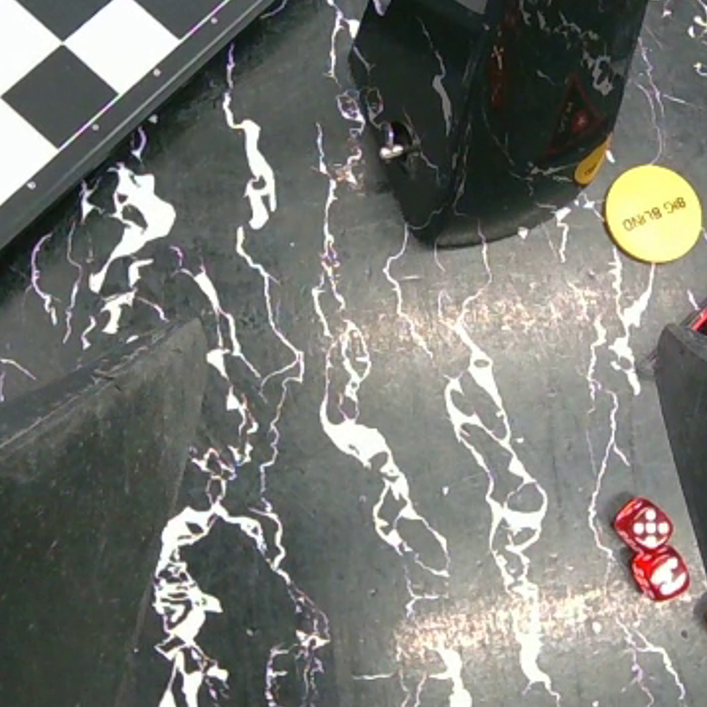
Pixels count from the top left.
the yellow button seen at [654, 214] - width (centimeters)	4.8
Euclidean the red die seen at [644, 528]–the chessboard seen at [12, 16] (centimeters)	35.2
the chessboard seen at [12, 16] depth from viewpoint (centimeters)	33.7
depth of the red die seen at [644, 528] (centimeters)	32.5
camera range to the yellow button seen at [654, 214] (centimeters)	37.2
